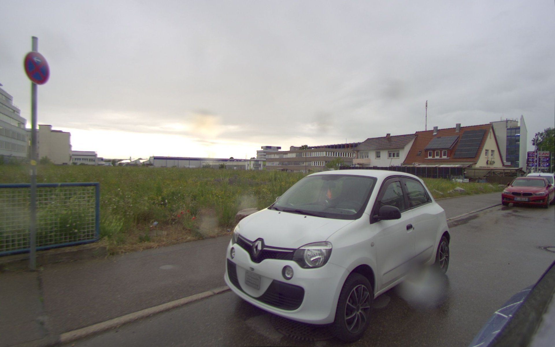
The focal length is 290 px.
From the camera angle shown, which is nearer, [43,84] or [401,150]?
[43,84]

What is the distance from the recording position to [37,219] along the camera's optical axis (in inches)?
181

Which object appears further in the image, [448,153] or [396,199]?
[448,153]

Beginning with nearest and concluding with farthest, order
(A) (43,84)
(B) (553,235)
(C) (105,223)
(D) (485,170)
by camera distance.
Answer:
(A) (43,84), (C) (105,223), (B) (553,235), (D) (485,170)

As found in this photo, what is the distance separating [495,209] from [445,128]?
42.6 m

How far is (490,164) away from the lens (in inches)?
1694

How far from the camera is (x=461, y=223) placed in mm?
8779

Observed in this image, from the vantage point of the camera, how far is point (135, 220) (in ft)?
22.4

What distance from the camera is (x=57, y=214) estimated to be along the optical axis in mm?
4947

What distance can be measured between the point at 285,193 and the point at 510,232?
7.00 metres

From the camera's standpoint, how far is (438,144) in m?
47.1

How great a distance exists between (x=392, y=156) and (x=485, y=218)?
46.8 meters

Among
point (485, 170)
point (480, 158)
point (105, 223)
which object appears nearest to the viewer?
point (105, 223)

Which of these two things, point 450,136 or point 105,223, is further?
point 450,136

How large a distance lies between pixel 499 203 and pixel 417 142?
133ft

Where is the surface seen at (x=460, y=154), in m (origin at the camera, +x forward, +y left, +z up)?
(43.91, -28.48, 2.27)

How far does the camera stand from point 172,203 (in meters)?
8.17

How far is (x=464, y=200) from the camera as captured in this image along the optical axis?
15.1 metres

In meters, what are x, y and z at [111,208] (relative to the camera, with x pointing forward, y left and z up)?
(6.79, 3.83, -0.88)

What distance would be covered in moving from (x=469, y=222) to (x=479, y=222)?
275 mm

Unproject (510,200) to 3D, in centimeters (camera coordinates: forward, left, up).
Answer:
(1479, -1219, -151)

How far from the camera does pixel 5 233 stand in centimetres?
430

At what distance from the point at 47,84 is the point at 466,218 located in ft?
38.1
